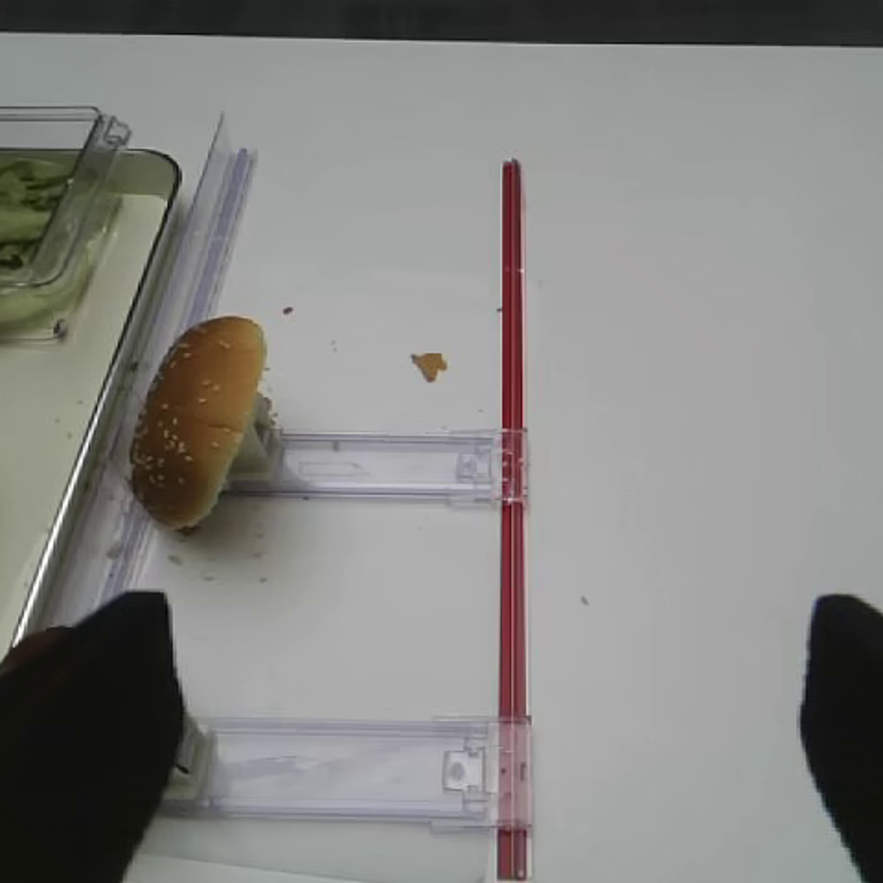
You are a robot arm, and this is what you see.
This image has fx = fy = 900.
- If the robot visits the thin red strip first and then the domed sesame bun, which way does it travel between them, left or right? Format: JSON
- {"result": "left"}
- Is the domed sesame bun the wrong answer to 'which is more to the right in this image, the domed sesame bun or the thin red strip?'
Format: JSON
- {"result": "yes"}
